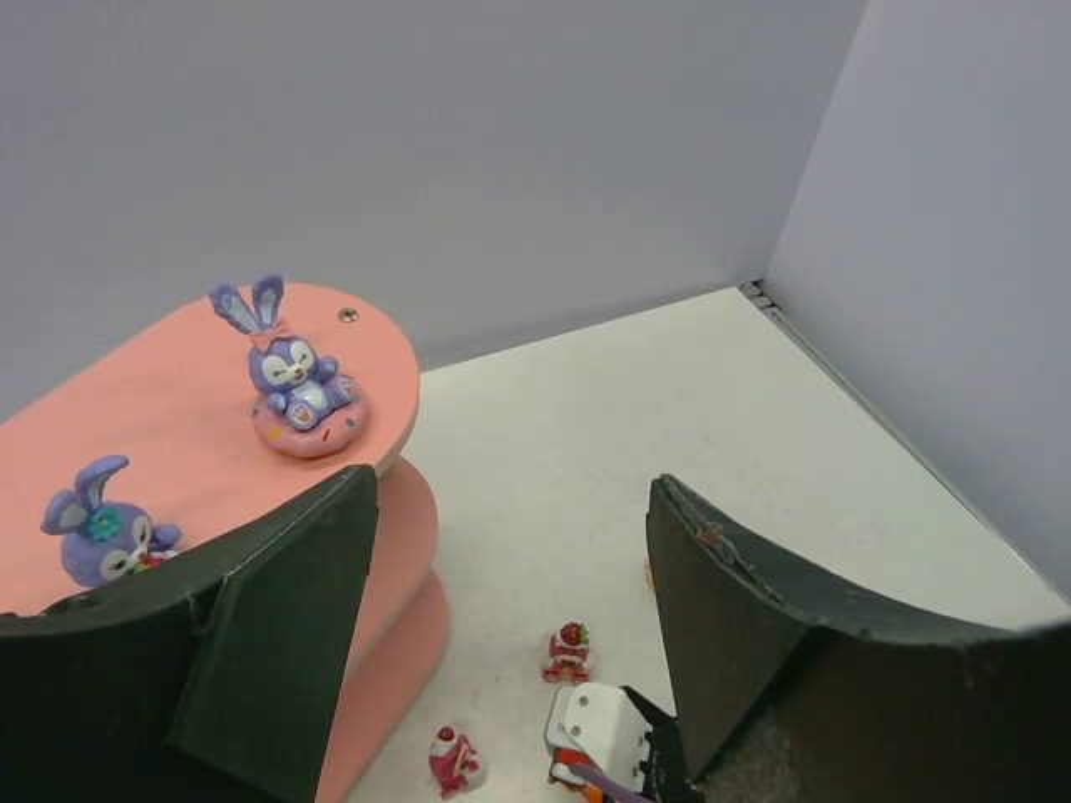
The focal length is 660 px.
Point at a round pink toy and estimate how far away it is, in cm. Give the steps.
Position in the image: (310, 410)
Edges: (263, 278), (323, 455)
Size in pixels = √((323 − 263)² + (455 − 278)²) = 187 px
Physical size ≈ 9.7 cm
Depth = focal length × physical size / size in pixels = 660 × 9.7 / 187 = 34.2 cm
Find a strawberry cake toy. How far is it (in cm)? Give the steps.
Position in the image: (459, 768)
Edges: (430, 768), (476, 752)
Size in pixels = √((476 − 430)² + (768 − 752)²) = 49 px
Physical size ≈ 4.2 cm
Depth = focal length × physical size / size in pixels = 660 × 4.2 / 49 = 56.6 cm
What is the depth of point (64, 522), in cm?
24.0
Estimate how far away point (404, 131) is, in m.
0.68
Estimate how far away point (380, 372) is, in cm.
40.5
